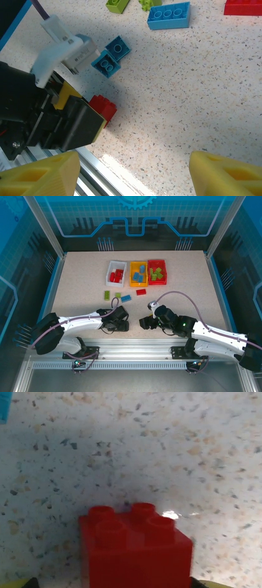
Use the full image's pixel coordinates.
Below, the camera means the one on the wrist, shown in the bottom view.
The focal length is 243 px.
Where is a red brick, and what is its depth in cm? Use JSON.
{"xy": [134, 584], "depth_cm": 7.1}
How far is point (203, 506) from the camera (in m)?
0.105
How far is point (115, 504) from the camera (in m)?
0.096
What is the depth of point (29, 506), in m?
0.089
